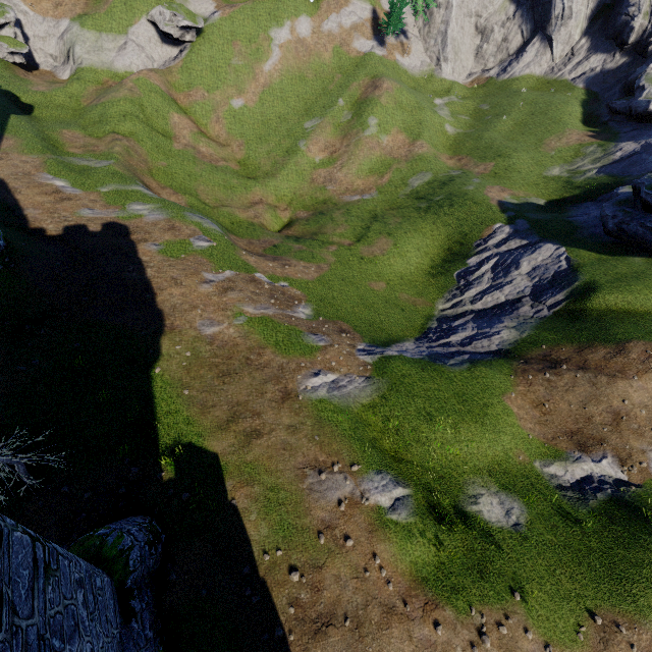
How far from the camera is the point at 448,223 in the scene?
38.3 m

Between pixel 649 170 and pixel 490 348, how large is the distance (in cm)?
3280

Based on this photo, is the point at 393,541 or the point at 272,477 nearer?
the point at 393,541

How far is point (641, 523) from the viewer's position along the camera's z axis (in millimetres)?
14250

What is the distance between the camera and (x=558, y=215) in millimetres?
34812

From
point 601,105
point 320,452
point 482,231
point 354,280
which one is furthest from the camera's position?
point 601,105

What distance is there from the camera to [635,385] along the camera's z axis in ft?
63.4

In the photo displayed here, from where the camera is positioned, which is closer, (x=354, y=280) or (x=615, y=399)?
(x=615, y=399)

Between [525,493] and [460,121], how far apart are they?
57.9 metres

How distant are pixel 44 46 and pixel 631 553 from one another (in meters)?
77.7

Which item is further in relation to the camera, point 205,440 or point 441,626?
point 205,440

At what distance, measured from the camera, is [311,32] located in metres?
53.0

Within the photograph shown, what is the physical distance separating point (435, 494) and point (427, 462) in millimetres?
1649

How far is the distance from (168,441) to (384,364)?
518 inches

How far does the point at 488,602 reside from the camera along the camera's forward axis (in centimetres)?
1218

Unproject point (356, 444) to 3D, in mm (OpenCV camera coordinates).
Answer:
(1501, 5927, 16281)

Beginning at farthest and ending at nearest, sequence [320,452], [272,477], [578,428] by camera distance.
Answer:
[578,428]
[320,452]
[272,477]

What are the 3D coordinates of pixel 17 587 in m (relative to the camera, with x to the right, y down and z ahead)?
(-4.29, 3.64, 4.54)

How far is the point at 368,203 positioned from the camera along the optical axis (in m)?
43.2

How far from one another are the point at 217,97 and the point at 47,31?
78.3 feet

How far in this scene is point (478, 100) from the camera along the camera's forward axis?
56.7 m

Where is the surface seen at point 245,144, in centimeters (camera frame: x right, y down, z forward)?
(-1182, -2653, 4756)

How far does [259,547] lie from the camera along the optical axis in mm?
12297
